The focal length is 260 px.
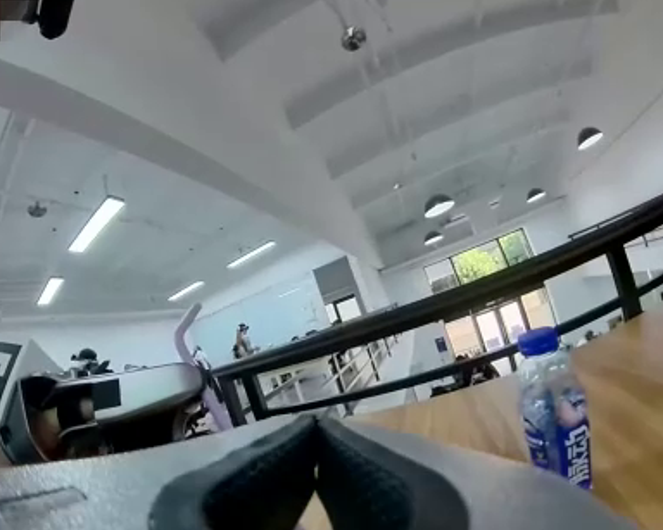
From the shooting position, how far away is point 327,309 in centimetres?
522.6

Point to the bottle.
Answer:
(556, 410)

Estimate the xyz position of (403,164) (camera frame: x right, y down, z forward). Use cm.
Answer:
(141.0, -196.8, 497.4)

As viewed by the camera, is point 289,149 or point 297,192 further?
point 289,149

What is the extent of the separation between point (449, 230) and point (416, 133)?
3047mm

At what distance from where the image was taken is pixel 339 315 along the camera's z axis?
5.21 m

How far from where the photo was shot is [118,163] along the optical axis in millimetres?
2628

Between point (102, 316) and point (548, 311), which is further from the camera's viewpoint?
point (548, 311)

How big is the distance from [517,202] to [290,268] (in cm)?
586.8

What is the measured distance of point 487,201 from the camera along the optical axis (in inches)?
240.29

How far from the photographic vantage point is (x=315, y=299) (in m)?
5.33

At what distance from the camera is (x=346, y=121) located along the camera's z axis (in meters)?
3.68

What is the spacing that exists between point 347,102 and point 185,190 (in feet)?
8.89

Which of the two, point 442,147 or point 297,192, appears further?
point 442,147

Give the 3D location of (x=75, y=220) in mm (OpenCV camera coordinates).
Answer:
(-3879, -787, 2951)

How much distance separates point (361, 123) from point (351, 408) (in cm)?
384.0

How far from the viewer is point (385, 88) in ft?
10.84

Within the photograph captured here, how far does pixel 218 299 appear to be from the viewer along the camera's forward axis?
5.75m
